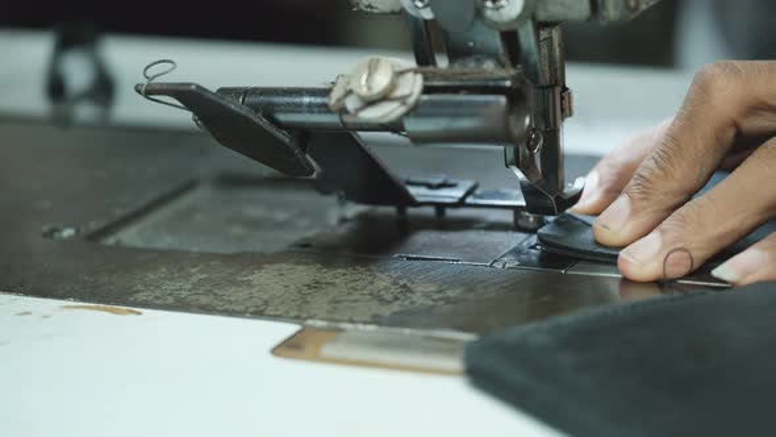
the metal screw near (374,79)_width ... 1.1 centimetres
